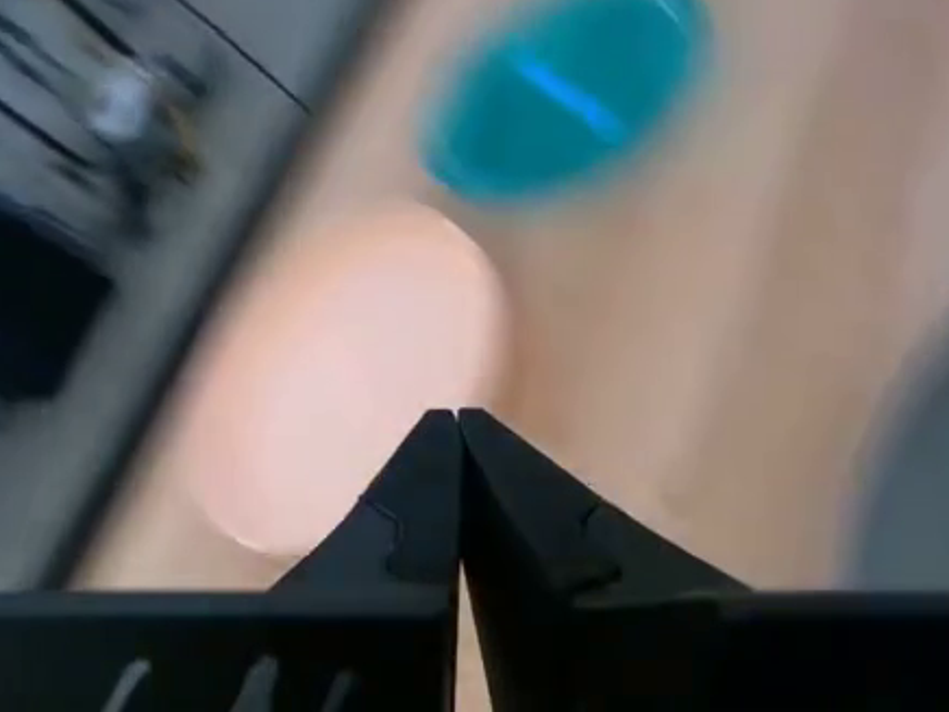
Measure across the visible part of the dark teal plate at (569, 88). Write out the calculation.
Actual size ≈ 15.6 cm
Edge pixels: (433, 173), (703, 4)
Size in pixels = √((703 − 433)² + (173 − 4)²) = 319 px
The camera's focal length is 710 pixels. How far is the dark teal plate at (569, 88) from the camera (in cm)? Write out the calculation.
Distance from the camera = focal length × actual size ÷ size in pixels = 710 × 15.6 ÷ 319 = 34.7 cm
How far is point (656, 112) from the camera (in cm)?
33.4
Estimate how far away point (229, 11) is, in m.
3.187
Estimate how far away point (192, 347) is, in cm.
45.4
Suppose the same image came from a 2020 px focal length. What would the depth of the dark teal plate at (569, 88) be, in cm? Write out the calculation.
Distance from the camera = focal length × actual size ÷ size in pixels = 2020 × 15.6 ÷ 319 = 98.8 cm
